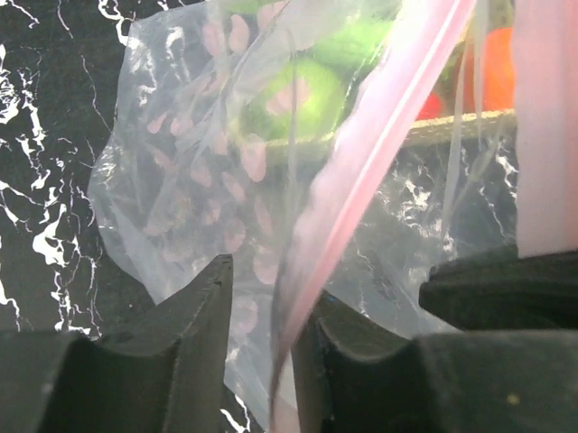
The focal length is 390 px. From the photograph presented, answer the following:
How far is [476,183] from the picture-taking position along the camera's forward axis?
39.8 centimetres

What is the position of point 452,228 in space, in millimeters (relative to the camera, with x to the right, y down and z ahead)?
(157, 12, 388)

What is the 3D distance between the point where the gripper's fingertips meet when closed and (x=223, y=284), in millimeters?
31

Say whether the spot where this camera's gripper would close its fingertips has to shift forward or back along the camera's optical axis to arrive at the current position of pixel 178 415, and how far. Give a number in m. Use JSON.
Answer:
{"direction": "back", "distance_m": 0.086}

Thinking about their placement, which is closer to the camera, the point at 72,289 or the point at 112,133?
the point at 72,289

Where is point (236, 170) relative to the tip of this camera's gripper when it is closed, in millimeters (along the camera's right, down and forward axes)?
(-37, -63, 215)

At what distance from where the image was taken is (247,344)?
1.138 ft

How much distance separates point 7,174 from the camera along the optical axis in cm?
34.9

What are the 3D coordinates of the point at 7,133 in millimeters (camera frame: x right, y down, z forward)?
(-271, -80, 356)

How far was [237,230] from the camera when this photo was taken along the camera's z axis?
14.22 inches

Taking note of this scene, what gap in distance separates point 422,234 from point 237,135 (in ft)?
0.66

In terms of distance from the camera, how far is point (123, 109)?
1.223ft

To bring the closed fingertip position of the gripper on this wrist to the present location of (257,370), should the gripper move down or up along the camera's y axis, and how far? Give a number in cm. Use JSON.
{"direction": "down", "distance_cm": 11.8}

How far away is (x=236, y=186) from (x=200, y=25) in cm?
17.5

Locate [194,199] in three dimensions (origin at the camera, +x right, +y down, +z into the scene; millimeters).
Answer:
(-89, -16, 363)

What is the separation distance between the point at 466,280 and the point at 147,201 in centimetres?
30.6

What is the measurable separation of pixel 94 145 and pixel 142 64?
9.6cm

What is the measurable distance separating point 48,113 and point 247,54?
202mm

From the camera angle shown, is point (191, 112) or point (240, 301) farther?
point (191, 112)

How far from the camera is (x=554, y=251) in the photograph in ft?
0.35

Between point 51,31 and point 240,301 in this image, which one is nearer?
point 240,301

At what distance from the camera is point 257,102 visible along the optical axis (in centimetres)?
35.9

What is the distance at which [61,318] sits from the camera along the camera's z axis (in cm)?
33.3

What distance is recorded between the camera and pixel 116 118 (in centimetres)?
37.1

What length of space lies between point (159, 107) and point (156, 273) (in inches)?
6.38
